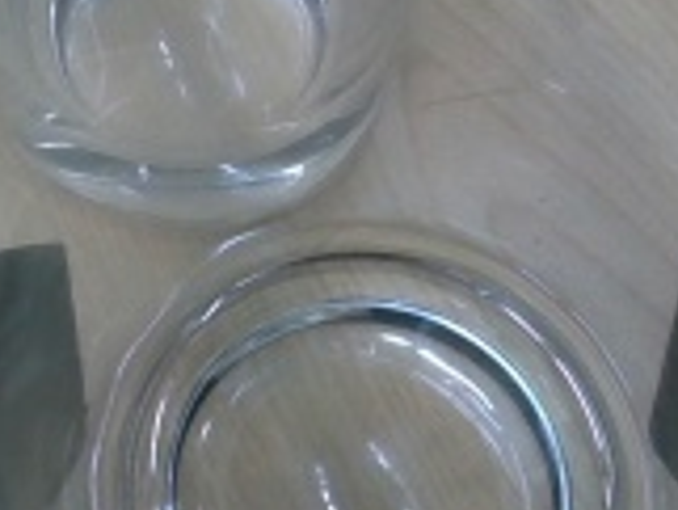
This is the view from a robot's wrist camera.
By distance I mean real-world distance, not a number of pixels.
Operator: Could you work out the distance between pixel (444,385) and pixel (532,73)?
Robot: 6.6 cm
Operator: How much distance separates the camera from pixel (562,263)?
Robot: 12.7 cm
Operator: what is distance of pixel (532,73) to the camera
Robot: 14.6 cm
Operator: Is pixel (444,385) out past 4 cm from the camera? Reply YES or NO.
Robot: YES
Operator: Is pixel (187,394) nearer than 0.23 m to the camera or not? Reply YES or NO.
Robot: YES
